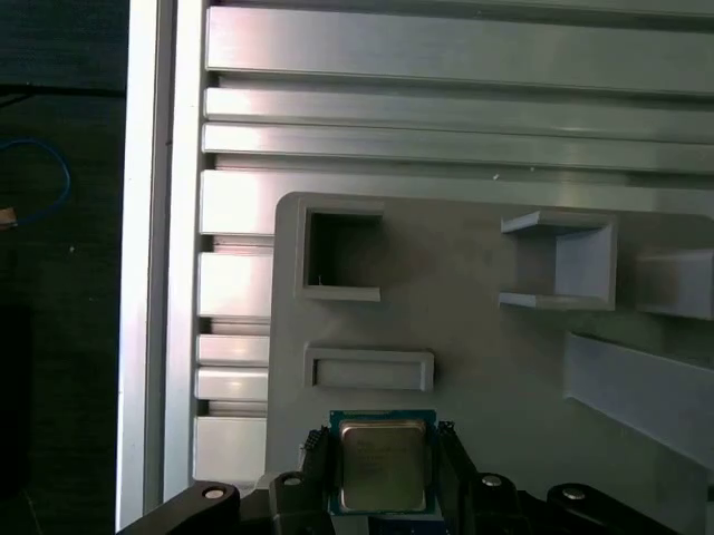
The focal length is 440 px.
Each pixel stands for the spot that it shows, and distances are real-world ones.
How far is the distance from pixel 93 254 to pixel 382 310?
1.056 meters

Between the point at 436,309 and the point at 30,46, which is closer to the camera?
the point at 436,309

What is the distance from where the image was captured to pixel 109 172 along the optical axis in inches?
41.22

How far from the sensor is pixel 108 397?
1040mm

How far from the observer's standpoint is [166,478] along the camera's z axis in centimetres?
21.2

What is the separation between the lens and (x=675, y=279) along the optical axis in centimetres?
19.1

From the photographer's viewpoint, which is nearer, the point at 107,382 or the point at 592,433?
the point at 592,433

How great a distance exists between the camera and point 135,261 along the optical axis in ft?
0.689

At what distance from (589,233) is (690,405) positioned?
0.244ft

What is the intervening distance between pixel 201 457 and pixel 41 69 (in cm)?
121.9

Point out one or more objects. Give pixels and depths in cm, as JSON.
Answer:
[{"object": "cpu", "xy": [382, 466], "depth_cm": 14.3}]

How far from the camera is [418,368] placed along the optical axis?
0.651 feet

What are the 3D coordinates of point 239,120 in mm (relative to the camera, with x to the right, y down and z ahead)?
(-58, -74, 214)

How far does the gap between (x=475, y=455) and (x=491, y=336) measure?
0.190 ft

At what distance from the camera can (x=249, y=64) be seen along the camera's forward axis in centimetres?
21.2

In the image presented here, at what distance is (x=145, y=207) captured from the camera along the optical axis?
0.210 m

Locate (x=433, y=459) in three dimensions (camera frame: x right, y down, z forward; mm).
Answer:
(25, 61, 143)

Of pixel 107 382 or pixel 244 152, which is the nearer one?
pixel 244 152
